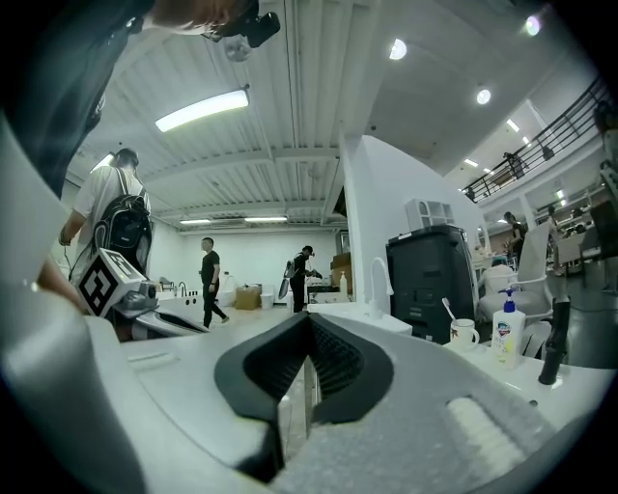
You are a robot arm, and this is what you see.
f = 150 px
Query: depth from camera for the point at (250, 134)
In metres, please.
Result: About 1.62 m.
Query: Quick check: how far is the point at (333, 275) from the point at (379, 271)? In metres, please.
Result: About 1.33 m.
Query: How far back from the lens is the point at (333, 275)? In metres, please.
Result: About 2.42 m.
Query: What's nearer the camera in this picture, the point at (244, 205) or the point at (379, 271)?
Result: The point at (379, 271).
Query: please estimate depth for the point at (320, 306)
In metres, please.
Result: About 1.14 m.
